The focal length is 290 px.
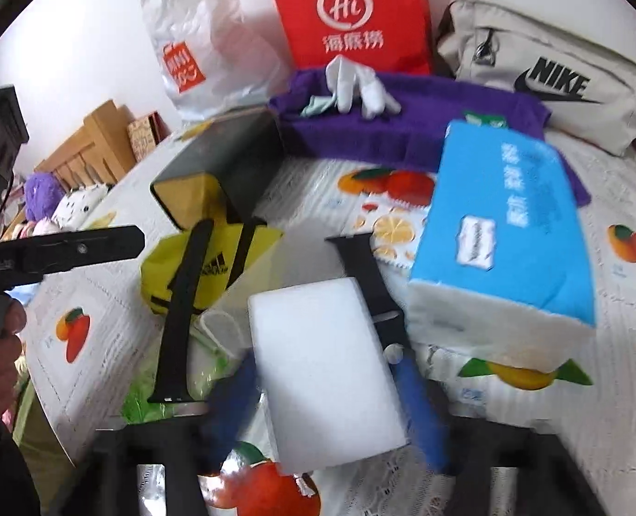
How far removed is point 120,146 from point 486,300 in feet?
3.547

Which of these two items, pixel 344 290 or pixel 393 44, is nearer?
pixel 344 290

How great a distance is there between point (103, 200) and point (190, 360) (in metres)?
0.441

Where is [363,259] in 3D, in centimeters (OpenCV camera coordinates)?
(2.8, 0.1, 17.3)

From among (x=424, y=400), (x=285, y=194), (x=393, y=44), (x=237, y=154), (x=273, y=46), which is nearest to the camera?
(x=424, y=400)

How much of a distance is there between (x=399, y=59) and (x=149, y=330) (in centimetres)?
46.8

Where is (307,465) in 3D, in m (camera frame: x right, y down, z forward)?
(-0.005, 0.072, 0.080)

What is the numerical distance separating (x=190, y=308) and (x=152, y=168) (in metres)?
0.372

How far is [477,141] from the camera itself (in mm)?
153

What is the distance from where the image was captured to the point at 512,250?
0.096 metres

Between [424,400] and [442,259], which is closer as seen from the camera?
[424,400]

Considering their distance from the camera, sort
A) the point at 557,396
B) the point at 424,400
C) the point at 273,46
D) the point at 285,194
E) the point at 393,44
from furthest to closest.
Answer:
the point at 273,46 → the point at 393,44 → the point at 285,194 → the point at 557,396 → the point at 424,400

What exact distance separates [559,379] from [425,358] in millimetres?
82

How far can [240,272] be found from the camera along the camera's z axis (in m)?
0.170

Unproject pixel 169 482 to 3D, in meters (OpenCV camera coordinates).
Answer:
(-0.034, 0.049, 0.042)

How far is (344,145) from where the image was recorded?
256 millimetres

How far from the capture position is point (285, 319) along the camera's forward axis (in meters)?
0.118

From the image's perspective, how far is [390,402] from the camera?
0.302 feet

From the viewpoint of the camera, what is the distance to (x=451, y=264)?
0.334 feet

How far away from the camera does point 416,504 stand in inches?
3.37

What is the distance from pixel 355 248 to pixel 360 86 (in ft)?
0.740

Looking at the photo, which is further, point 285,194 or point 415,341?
point 285,194

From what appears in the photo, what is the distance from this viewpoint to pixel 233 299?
14.5 centimetres
